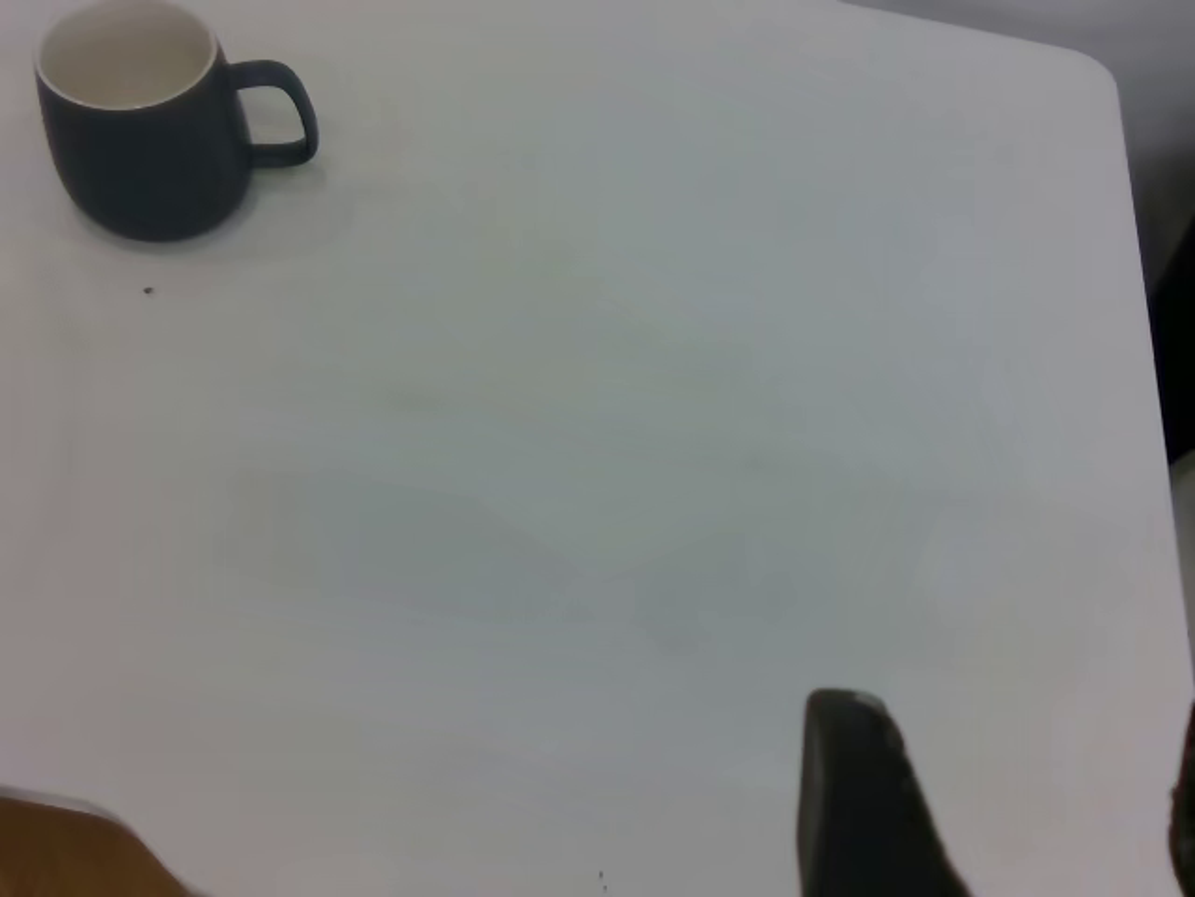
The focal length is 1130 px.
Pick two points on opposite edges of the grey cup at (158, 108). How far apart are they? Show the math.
Real size ≈ 10.2 cm
Opposite edges: (59, 180), (226, 60)
Apparent size = √((226 − 59)² + (180 − 60)²) = 206 px
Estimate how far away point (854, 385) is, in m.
0.562
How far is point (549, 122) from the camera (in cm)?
63.2
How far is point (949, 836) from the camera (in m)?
0.456
